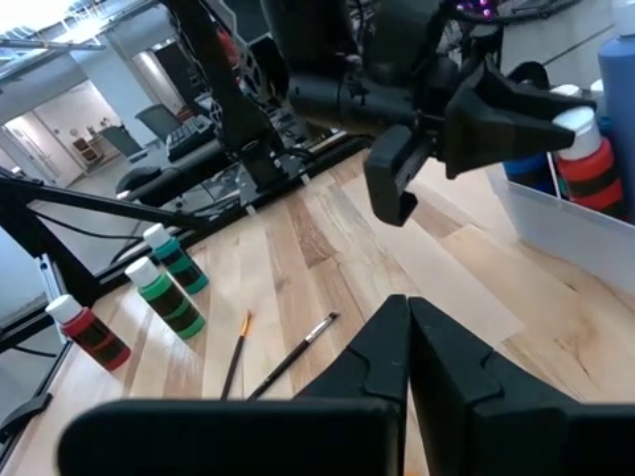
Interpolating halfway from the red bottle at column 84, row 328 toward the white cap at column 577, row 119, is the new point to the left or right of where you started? right
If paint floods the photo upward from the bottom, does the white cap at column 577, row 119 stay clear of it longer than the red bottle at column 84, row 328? yes
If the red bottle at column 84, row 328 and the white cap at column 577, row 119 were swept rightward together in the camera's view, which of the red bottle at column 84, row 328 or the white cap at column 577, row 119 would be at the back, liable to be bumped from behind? the red bottle
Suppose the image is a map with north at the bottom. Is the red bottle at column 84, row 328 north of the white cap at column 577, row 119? yes
